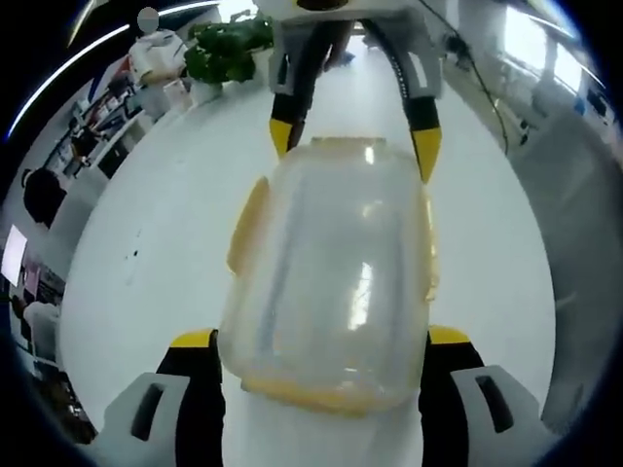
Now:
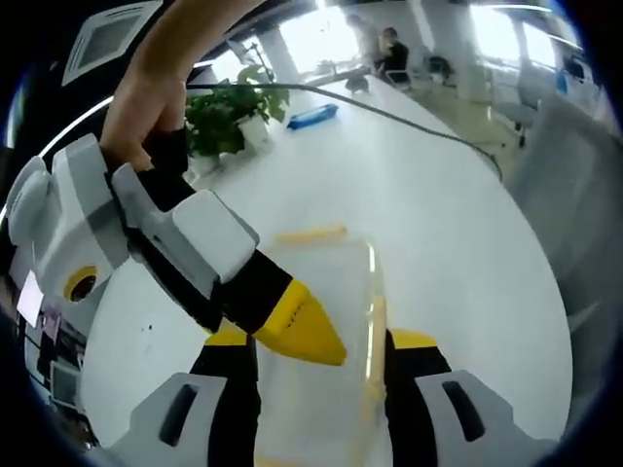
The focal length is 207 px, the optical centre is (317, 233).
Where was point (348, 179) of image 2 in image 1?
[366, 118]
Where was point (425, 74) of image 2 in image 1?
[441, 50]
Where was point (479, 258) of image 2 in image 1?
[486, 212]
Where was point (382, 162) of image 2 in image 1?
[399, 111]
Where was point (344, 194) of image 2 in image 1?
[362, 129]
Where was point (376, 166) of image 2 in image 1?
[394, 113]
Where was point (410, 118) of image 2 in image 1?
hidden
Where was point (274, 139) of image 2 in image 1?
hidden
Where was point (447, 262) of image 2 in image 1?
[459, 207]
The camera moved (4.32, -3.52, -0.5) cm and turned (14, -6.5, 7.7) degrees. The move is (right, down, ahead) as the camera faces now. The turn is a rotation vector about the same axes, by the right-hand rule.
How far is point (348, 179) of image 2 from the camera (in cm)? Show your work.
Same point in image 1: (366, 118)
Lens distortion: too large to triangulate
Depth by eye ~ 32.4 cm
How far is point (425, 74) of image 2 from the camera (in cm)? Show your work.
Same point in image 1: (441, 50)
Lens distortion: too large to triangulate
Depth by eye ~ 260.0 cm
